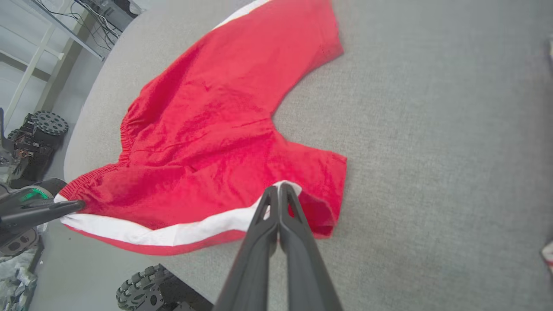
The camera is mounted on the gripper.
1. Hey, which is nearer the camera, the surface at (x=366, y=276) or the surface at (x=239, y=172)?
The surface at (x=366, y=276)
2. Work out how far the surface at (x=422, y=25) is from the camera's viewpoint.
19.5 cm
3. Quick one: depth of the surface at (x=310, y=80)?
23.4 cm
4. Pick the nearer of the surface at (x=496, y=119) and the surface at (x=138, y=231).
The surface at (x=496, y=119)
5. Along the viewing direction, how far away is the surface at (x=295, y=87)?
24.3 cm
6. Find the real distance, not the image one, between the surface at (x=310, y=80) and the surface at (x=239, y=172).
12.8 cm
